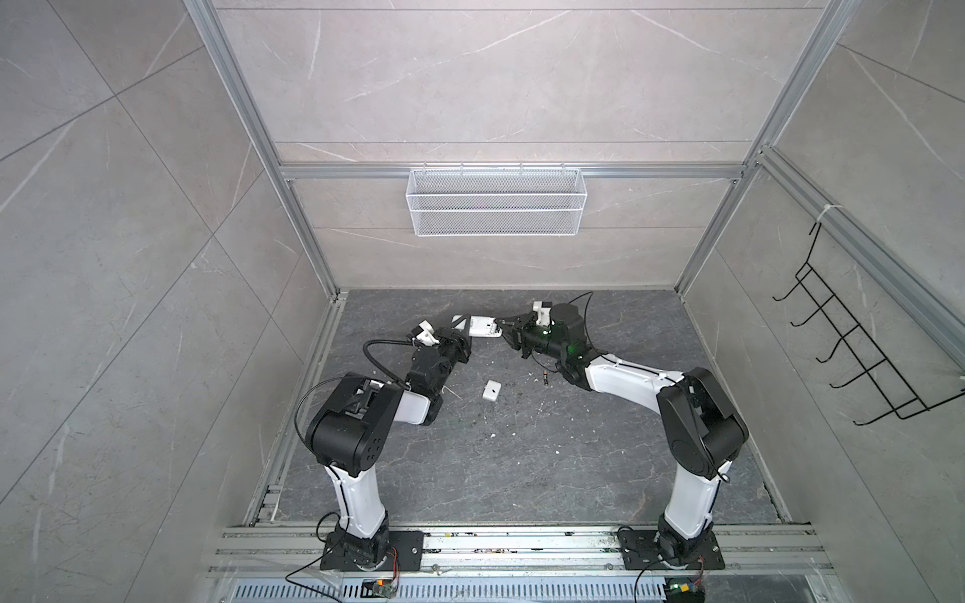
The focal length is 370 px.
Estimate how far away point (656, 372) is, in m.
0.582
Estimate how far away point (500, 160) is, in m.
0.921
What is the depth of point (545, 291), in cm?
123.0
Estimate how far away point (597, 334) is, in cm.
111.7
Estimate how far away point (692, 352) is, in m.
1.075
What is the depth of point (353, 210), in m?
1.033
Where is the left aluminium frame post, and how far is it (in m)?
(250, 109), 0.809 m
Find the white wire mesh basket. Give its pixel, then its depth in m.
(443, 209), 1.014 m
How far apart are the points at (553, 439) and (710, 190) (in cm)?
79.7
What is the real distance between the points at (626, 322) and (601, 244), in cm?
25.6
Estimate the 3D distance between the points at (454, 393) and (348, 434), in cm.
49.2
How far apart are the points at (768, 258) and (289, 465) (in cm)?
126.7
